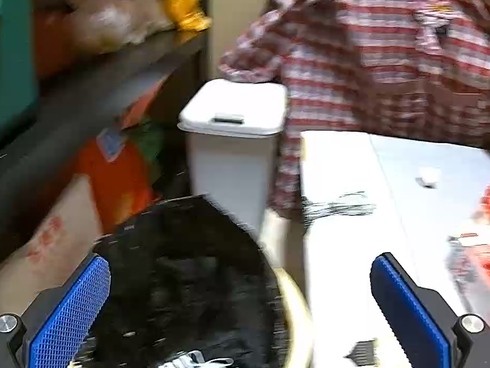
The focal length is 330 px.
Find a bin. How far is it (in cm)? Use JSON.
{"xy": [233, 124], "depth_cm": 59.6}
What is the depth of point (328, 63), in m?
0.754
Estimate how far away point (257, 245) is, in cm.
33.6
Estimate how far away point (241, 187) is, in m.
0.696
